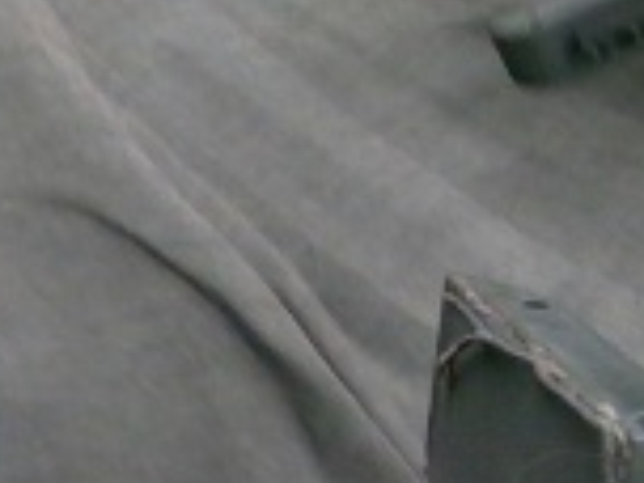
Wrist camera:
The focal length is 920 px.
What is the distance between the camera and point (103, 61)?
I'd say 0.261 metres.
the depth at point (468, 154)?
The camera is 0.277 metres from point (468, 154).
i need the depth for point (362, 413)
Somewhere near 0.207 metres.
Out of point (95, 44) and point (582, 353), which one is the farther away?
Looks like point (95, 44).
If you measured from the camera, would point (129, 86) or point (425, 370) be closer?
It looks like point (425, 370) is nearer.
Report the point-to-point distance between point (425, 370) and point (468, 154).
Roughly 0.080 metres in a straight line.
